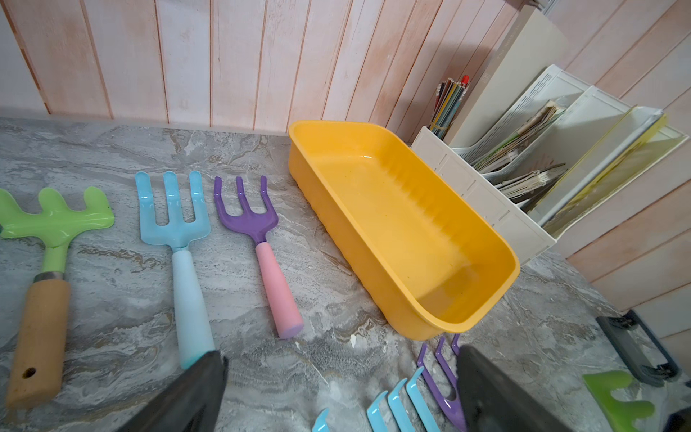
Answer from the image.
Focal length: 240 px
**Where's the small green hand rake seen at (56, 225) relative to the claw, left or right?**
left

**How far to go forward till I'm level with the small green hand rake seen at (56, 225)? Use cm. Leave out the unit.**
13.2

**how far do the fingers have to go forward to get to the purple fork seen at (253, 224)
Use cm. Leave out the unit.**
20.9

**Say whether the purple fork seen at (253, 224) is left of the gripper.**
Yes.

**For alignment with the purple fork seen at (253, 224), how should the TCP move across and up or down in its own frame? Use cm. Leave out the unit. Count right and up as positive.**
(-10.9, -5.3)

